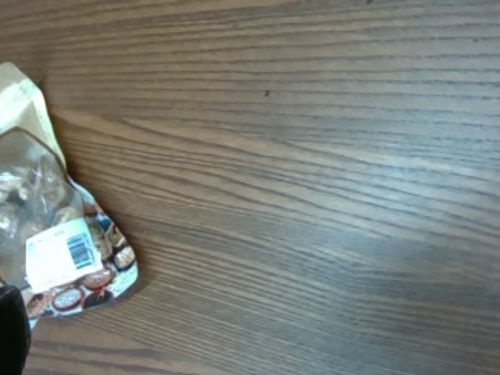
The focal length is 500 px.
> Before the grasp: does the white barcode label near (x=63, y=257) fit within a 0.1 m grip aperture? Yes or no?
Yes.
